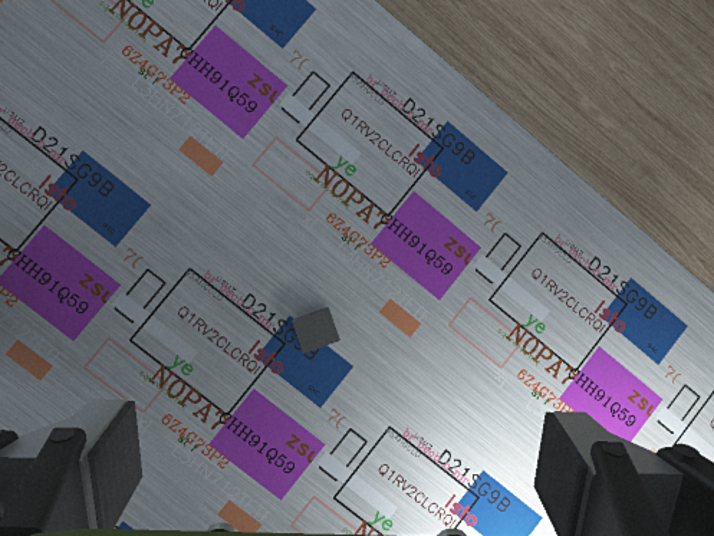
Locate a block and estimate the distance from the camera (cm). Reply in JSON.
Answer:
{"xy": [315, 329], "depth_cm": 42.7}

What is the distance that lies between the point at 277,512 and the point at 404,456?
0.117 m

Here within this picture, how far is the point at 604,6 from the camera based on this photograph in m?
1.369

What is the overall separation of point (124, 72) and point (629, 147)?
1306 millimetres

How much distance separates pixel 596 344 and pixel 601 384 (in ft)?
0.119

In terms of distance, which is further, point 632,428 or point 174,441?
point 632,428

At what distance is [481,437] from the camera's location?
1.526 ft

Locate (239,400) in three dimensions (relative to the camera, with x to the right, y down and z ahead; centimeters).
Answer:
(-9.9, 11.1, 44.5)

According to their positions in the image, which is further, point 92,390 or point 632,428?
point 632,428

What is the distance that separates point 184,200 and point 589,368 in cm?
38.3

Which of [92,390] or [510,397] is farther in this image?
[510,397]

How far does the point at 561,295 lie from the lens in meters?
0.473

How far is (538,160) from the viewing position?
0.471m

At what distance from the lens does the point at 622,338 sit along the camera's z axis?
47.8cm

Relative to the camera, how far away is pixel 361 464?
1.492 ft

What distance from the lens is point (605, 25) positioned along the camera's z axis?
1369mm

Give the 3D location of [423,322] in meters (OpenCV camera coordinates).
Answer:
(0.057, 0.047, 0.461)

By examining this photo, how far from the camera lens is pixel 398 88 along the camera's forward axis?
460 mm
